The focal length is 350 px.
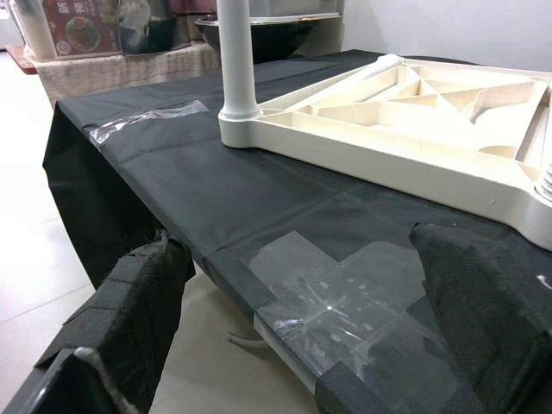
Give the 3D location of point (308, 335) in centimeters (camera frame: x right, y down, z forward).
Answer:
(1.6, 7.7, 20.6)

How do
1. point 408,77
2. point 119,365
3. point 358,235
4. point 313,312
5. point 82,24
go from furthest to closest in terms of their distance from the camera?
point 82,24
point 408,77
point 358,235
point 313,312
point 119,365

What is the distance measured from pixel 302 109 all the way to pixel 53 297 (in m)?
1.074

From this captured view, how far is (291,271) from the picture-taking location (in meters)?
0.253

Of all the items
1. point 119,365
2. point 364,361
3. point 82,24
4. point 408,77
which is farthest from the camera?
point 82,24

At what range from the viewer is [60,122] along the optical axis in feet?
2.124

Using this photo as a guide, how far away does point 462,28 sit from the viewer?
2.671 ft

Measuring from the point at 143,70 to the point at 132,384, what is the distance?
3.890 feet

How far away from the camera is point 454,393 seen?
17.3 cm

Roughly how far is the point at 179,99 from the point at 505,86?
1.713 feet

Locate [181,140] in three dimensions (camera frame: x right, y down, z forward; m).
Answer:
(-0.129, -0.084, 0.457)

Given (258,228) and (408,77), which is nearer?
(258,228)

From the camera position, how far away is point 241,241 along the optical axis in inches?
11.10

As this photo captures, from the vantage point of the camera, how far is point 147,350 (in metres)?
0.074

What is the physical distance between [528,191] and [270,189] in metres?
0.216

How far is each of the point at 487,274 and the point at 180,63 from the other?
4.040 ft

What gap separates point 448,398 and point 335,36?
1100 millimetres

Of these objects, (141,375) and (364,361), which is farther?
(364,361)

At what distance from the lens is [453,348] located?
3.18 inches

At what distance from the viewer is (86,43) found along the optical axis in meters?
1.004

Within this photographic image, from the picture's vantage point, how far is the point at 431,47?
2.892 feet

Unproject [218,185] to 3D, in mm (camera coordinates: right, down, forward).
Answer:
(-63, -19, 358)

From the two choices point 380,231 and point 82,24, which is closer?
point 380,231
